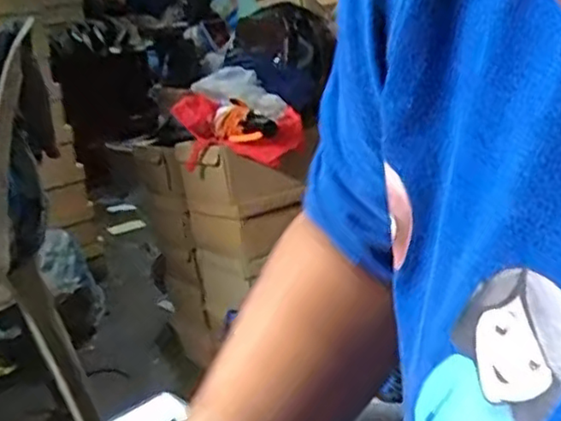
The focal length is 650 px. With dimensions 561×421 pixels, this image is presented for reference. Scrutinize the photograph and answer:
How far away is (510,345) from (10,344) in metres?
1.530

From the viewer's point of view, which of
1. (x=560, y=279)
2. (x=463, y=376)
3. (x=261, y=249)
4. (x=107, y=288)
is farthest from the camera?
(x=107, y=288)

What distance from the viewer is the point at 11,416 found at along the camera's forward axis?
51.05 inches

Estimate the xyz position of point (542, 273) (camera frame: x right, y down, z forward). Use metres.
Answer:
(0.078, 0.019, 0.195)

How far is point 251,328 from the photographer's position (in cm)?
35.2

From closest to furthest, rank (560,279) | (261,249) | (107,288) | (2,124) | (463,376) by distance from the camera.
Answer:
(560,279), (463,376), (2,124), (261,249), (107,288)

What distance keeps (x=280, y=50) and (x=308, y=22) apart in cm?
7.6

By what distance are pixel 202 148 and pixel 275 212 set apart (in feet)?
0.598

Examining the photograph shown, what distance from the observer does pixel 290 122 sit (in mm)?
1139

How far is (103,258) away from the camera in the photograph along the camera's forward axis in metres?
1.975

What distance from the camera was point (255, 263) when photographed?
1.152 meters

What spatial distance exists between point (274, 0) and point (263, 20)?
0.168ft

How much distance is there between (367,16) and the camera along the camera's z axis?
0.252 m

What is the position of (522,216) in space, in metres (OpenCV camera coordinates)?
(0.074, 0.002, 0.201)

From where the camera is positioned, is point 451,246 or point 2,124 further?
point 2,124

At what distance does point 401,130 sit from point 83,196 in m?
1.807

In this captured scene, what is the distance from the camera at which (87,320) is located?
164.7 centimetres

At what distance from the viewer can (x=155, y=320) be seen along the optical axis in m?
1.772

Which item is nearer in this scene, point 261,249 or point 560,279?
point 560,279

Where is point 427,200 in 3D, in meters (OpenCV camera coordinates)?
(0.055, -0.004, 0.246)

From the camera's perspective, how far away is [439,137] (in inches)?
9.25

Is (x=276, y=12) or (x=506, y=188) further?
(x=276, y=12)

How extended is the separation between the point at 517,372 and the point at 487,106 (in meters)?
0.085
